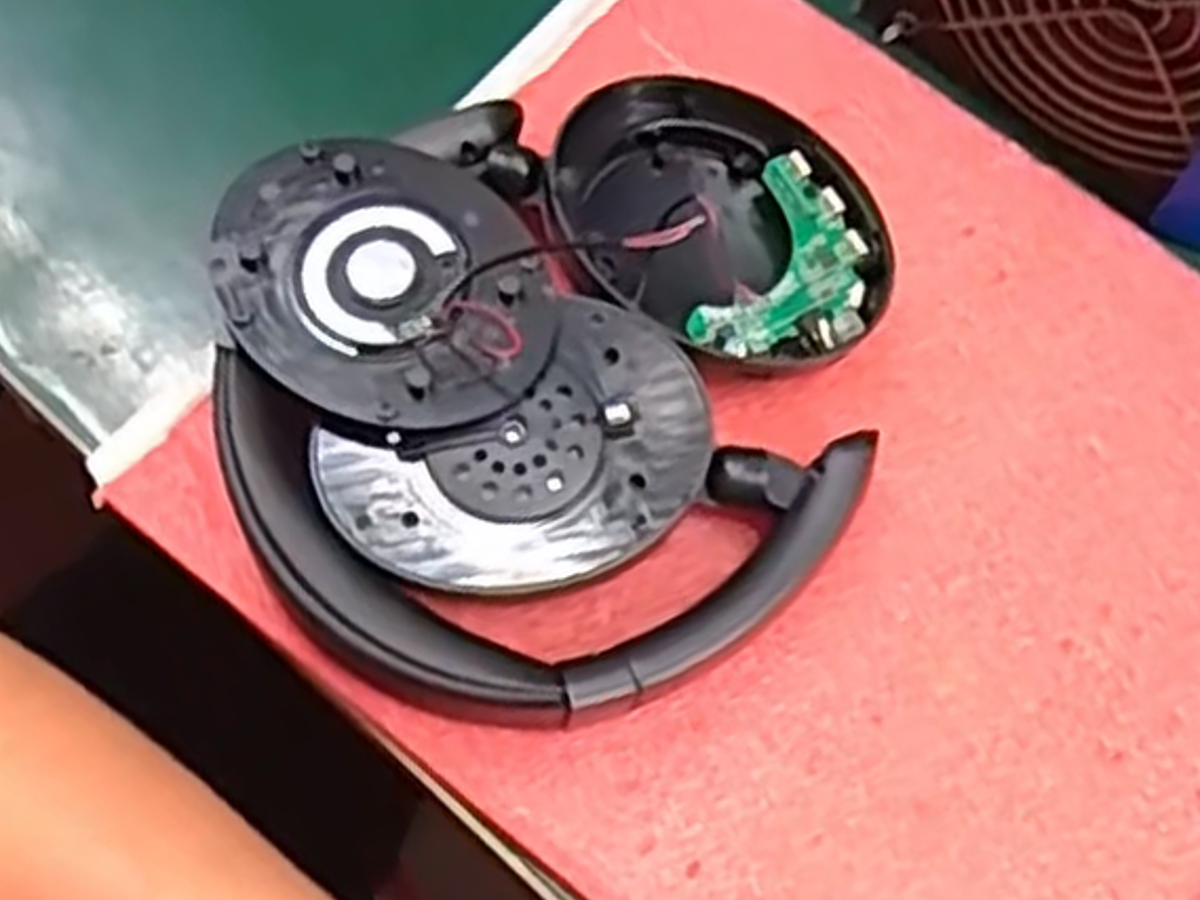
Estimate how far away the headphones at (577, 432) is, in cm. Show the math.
Opposite edges: (213, 432), (875, 436)
Actual size ≈ 16.0 cm
Apparent size = √((875 - 213)² + (436 - 432)²) = 662 px
Focal length ≈ 1510 px
Distance from the camera = focal length · actual size / apparent size = 1510 · 16.0 / 662 = 36.5 cm
